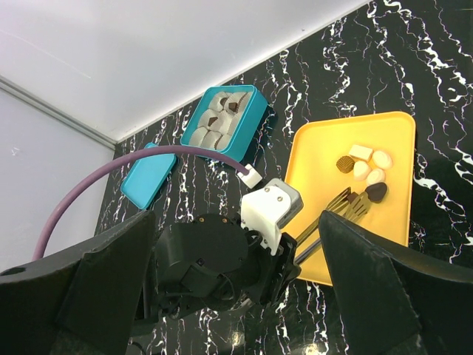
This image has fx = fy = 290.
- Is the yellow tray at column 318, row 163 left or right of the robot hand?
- Right.
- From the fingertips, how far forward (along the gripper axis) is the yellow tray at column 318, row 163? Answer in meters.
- 0.302 meters.
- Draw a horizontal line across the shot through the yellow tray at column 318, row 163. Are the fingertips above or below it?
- Below.
